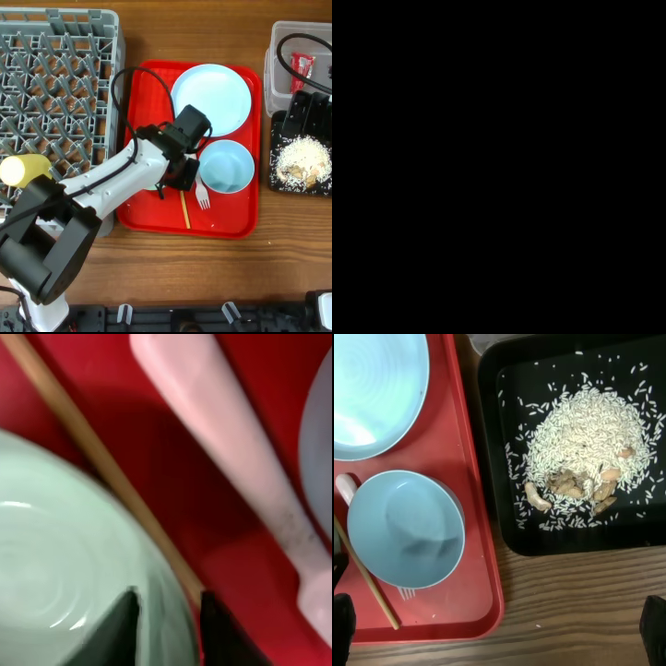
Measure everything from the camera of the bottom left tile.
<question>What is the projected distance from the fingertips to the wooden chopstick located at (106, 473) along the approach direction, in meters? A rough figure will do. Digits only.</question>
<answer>0.02</answer>
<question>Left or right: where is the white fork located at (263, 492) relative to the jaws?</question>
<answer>right</answer>
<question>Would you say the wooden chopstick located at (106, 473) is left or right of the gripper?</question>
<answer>left</answer>
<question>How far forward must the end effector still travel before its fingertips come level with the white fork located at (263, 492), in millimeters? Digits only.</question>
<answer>25</answer>
